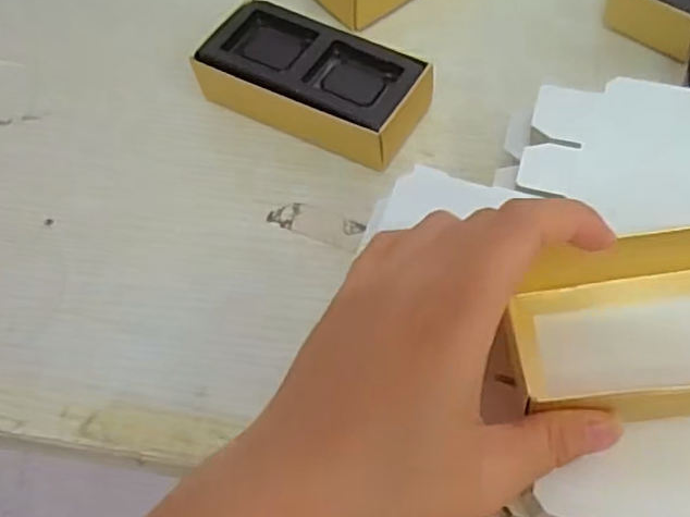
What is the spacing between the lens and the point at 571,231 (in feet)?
0.673

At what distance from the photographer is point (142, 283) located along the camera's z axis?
32.9cm

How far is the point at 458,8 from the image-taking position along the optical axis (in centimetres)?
41.2

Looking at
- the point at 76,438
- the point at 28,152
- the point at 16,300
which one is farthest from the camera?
the point at 28,152

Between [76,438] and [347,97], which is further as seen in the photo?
[347,97]

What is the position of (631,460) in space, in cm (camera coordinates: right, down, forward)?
(9.9, 7.0, 23.9)

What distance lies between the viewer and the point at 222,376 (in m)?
0.302

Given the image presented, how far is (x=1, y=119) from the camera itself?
0.396 metres

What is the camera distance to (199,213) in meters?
0.348

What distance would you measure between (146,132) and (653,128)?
25.4 cm

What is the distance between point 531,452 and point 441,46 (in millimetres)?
261

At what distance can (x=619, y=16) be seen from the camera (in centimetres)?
38.1

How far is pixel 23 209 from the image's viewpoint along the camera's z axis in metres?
0.357

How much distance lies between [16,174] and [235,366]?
16.4 centimetres

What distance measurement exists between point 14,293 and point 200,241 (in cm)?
8.4

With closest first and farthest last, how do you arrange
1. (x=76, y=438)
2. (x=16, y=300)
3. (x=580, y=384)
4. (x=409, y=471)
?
1. (x=409, y=471)
2. (x=580, y=384)
3. (x=76, y=438)
4. (x=16, y=300)

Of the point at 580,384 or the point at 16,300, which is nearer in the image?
the point at 580,384

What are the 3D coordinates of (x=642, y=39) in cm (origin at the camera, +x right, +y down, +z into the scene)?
(17.1, -12.5, 38.1)

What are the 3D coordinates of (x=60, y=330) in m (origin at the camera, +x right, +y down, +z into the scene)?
(-0.123, 0.031, 0.321)

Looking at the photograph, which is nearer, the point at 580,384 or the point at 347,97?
the point at 580,384

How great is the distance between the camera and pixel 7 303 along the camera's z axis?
0.331 meters

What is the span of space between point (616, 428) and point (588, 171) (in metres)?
0.119

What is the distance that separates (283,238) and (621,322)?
160 millimetres
